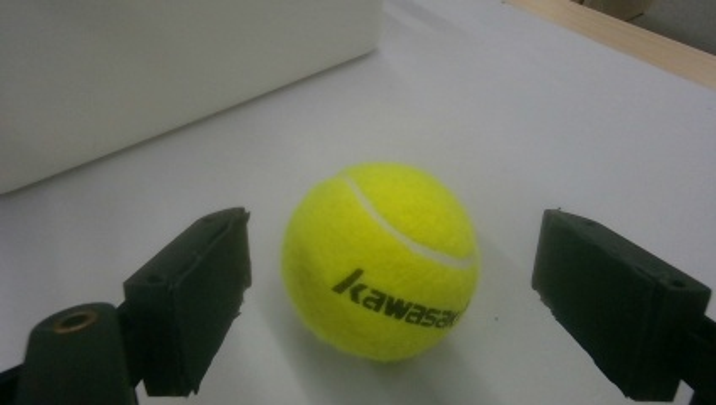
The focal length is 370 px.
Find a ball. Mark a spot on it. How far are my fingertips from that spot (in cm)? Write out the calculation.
Where the fingertips would meet: at (386, 223), depth ≈ 11.2 cm
Ball: at (382, 257), depth ≈ 9.9 cm
Ahead = object depth - fingertip depth = 9.9 - 11.2 = -1.3 cm
Right of the fingertips ≈ -0.2 cm
Down from the fingertips ≈ 0.8 cm
Distance = √(ahead² + right² + down²) = √((-1.3)² + (-0.2)² + 0.8²) = 1.5 cm
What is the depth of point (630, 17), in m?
1.662
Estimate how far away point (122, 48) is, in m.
0.175
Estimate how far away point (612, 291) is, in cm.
7.1
